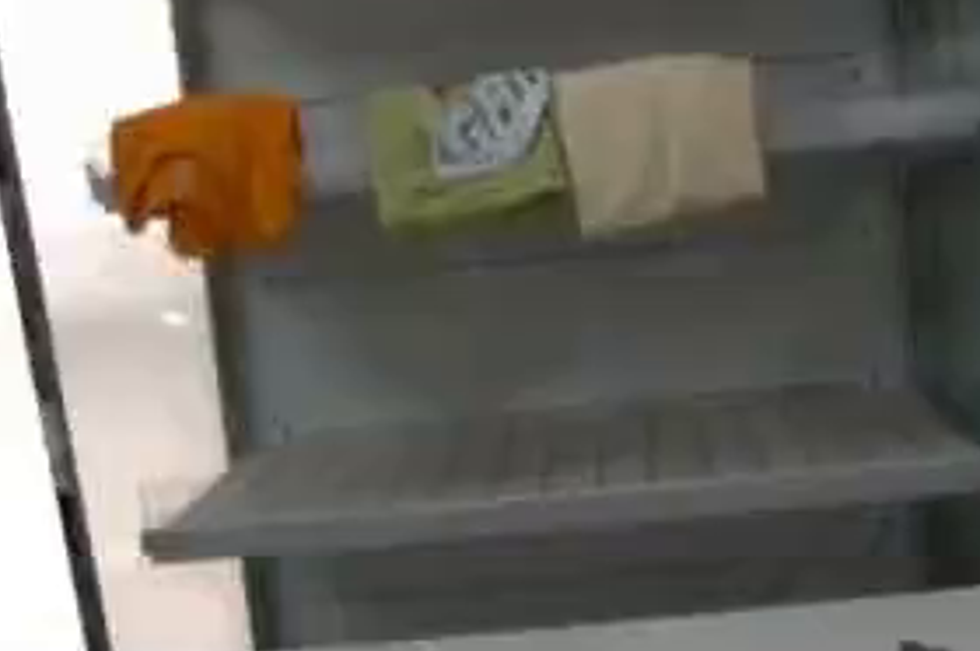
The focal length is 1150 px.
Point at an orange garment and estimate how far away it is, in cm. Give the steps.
Position in the image: (204, 155)
Edges: (117, 176), (302, 176)
Size in the image = 302 − 117 = 185 px
True size ≈ 18.2 cm
Depth = focal length × true size ÷ size in the image = 1150 × 18.2 ÷ 185 = 113.1 cm
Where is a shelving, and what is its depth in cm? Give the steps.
Position in the image: (813, 446)
Edges: (194, 503), (957, 435)
Size in the image = √((957 − 194)² + (503 − 435)²) = 766 px
True size ≈ 85.3 cm
Depth = focal length × true size ÷ size in the image = 1150 × 85.3 ÷ 766 = 128.1 cm
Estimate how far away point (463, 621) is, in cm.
155.9
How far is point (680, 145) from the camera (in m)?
1.115
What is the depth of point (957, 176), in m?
1.291
